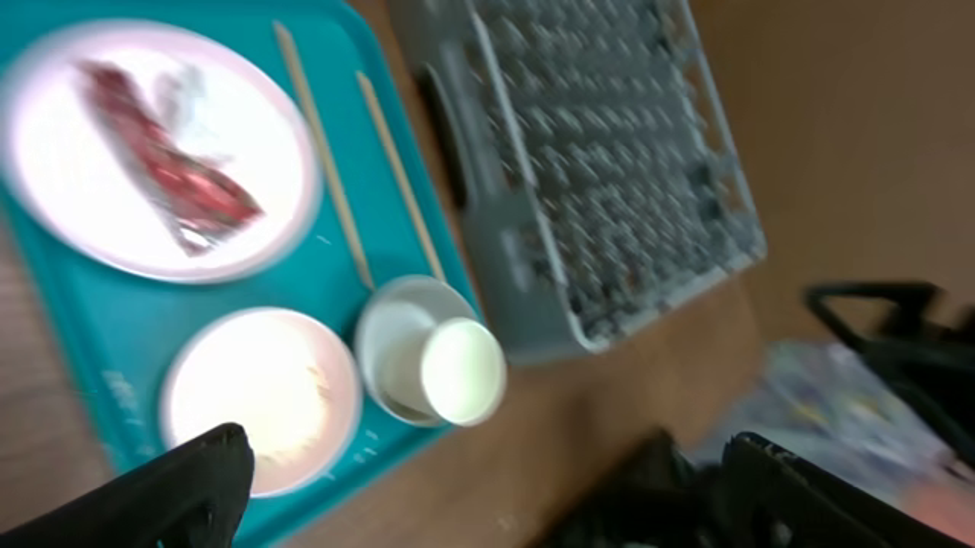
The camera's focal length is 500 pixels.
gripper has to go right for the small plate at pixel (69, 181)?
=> Nope
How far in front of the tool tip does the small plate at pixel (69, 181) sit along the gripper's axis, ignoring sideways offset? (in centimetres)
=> About 23.1 cm
